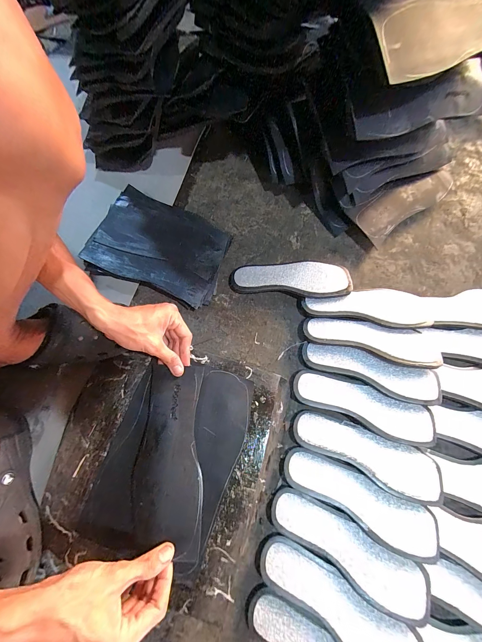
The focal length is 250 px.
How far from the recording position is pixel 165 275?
0.503m

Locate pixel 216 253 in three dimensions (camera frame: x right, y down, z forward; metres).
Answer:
(-0.052, -0.145, 0.534)

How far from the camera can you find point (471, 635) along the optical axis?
35.3 cm

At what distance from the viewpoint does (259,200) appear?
603 mm

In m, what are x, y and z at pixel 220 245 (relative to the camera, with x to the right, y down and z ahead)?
(-0.045, -0.165, 0.544)

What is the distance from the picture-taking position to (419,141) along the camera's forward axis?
1.660ft

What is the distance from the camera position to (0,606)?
23.0 centimetres

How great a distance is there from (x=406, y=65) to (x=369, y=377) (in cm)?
49.3

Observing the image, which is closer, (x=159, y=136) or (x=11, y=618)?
(x=11, y=618)

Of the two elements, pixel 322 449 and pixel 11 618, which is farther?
pixel 322 449

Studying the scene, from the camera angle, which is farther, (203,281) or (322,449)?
(203,281)

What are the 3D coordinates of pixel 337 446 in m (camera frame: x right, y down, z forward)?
(0.158, 0.207, 0.411)

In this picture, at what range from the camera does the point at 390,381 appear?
0.435m

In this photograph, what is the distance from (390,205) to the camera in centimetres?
55.0

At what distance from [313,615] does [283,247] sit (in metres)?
0.612

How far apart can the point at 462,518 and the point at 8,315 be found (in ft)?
2.374

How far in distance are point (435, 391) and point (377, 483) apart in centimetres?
18.5

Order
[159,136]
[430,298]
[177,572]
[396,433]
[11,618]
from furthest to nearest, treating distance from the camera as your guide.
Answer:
[159,136], [430,298], [396,433], [177,572], [11,618]

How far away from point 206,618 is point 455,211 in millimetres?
887

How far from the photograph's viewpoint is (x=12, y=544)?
1.127ft

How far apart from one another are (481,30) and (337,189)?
10.91 inches

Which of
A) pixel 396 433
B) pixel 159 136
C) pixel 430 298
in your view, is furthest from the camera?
pixel 159 136

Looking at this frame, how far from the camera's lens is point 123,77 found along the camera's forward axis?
1.357 feet
